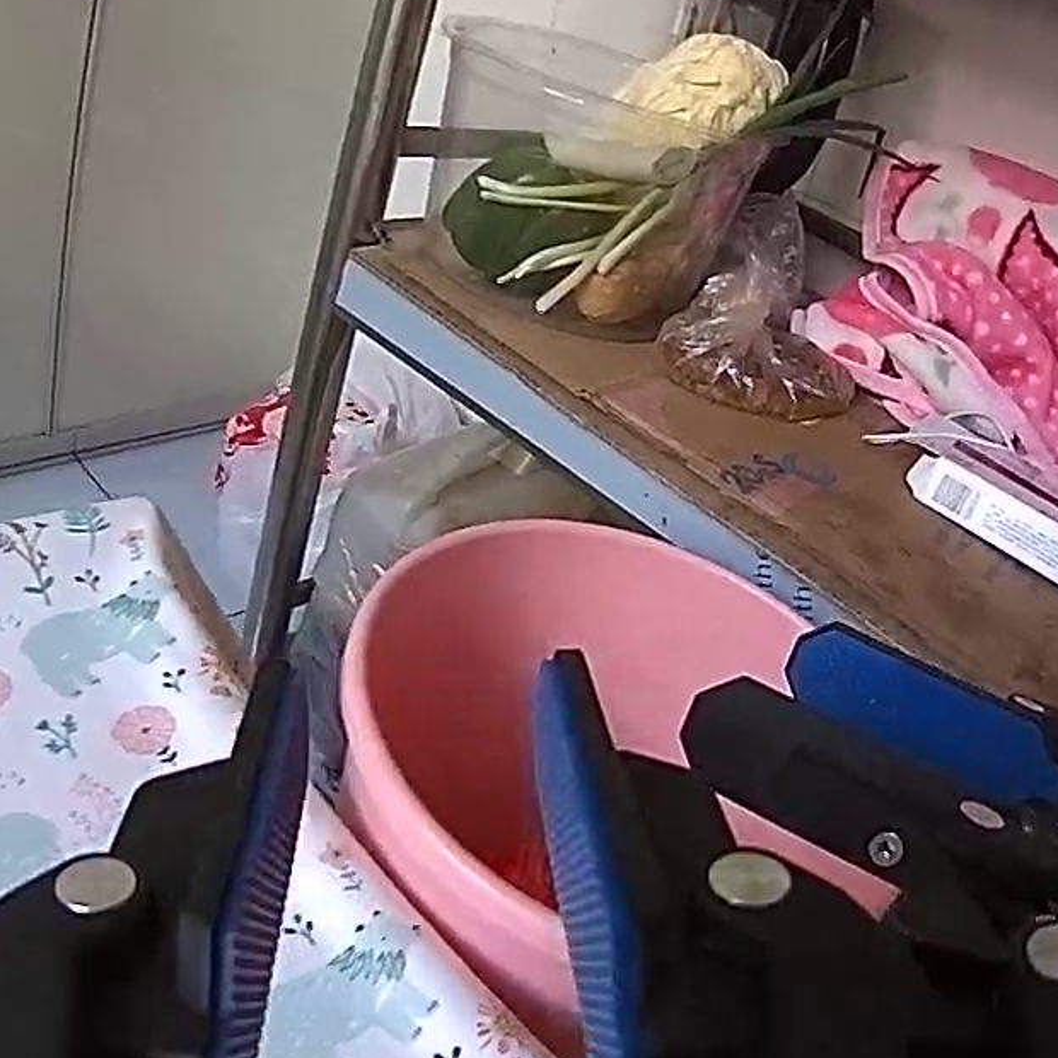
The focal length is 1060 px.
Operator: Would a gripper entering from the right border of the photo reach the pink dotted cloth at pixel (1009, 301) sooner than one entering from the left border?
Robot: yes
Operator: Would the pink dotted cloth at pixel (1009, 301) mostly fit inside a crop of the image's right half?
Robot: yes
